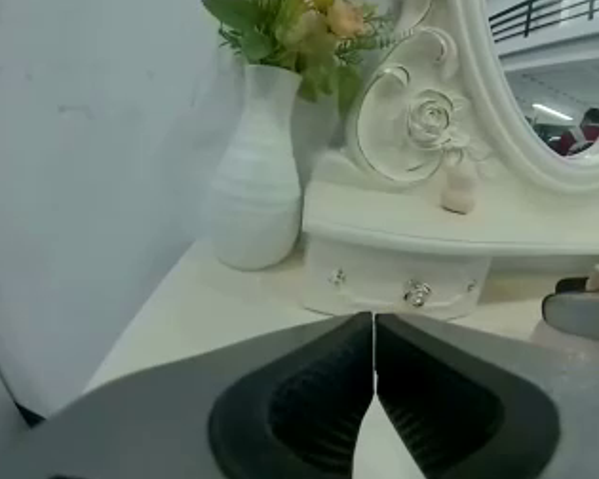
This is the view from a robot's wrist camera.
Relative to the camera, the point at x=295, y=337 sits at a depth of 9.8cm.
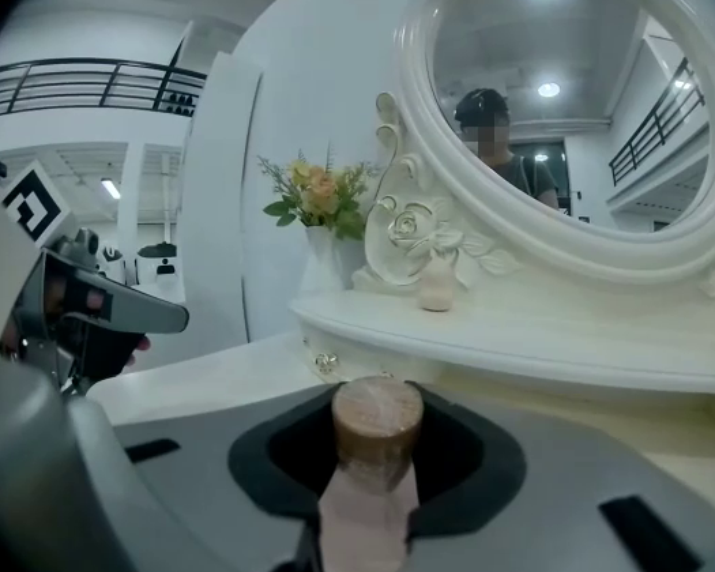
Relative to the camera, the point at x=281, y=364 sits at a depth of 28.1cm.
